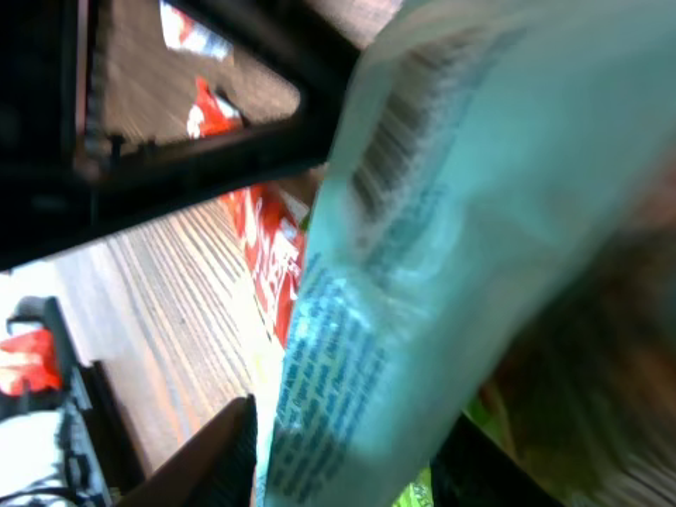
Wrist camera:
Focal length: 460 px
From the lens, the pale green packet at (523, 103) is about 64 mm away.
In the tool frame, the up-or-down offset from the tool line to the pale green packet at (523, 103) is 64 mm up.
For alignment with the pale green packet at (523, 103), the direction of travel is right.
